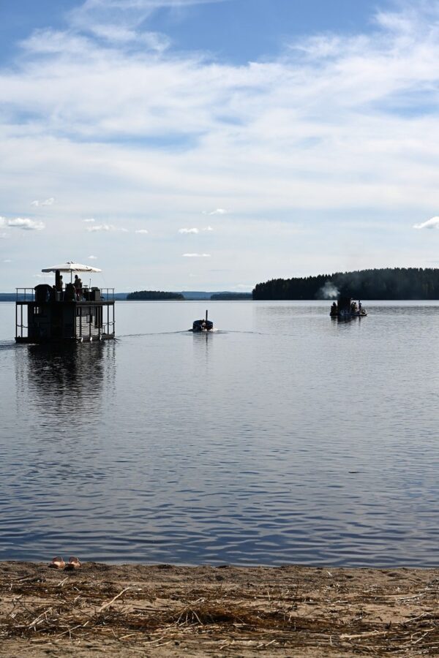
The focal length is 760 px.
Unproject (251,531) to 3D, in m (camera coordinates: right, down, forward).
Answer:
(0.66, 4.18, 15.55)

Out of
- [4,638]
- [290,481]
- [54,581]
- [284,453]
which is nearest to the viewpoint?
[4,638]

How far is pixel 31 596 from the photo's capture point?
10414 millimetres

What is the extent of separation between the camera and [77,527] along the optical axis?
15938mm

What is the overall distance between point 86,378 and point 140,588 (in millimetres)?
39453

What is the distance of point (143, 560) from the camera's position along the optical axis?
13.7 metres

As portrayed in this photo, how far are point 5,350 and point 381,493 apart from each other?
62306 millimetres

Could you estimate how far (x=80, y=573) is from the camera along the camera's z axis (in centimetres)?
1232

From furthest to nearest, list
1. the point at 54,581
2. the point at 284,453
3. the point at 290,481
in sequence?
1. the point at 284,453
2. the point at 290,481
3. the point at 54,581

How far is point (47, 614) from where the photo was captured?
9.44m

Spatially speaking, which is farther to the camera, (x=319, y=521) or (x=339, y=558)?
(x=319, y=521)

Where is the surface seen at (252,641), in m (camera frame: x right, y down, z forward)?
(0.36, 3.50, 8.44)

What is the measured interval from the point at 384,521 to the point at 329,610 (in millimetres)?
6901

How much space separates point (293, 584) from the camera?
11711 millimetres

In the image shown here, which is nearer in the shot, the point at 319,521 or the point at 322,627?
the point at 322,627

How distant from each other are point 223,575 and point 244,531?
3293 mm

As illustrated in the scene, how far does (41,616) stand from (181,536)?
20.3ft

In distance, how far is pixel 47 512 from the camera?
56.2 ft

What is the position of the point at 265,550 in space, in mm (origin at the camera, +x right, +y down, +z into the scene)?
(878, 4196, 14266)

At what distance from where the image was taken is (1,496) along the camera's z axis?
60.4 feet

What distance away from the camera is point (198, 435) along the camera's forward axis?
91.1ft

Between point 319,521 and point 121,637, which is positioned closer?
point 121,637

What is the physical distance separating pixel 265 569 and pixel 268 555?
45.4 inches
